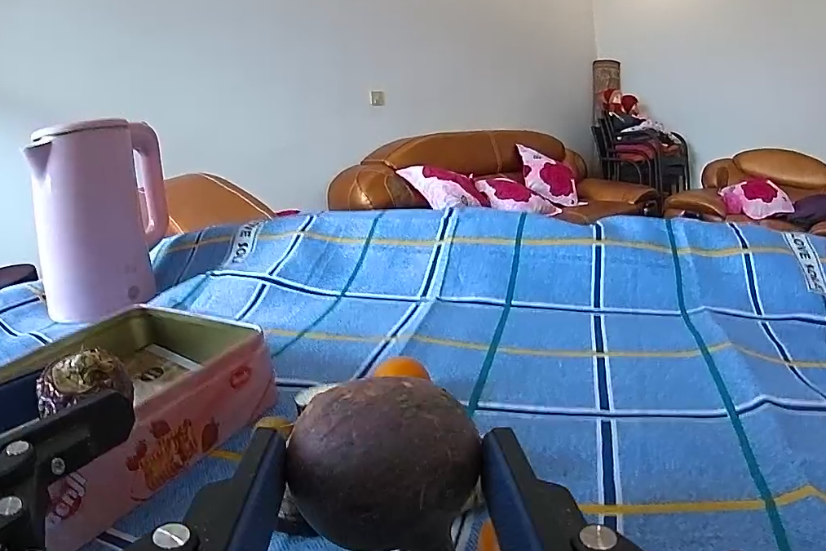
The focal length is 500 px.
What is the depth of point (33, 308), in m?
0.503
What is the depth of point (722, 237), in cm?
40.1
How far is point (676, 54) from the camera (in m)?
3.306
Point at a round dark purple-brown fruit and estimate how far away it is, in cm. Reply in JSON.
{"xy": [385, 455], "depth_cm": 10.6}
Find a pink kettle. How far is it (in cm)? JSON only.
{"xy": [90, 231], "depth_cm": 46.1}
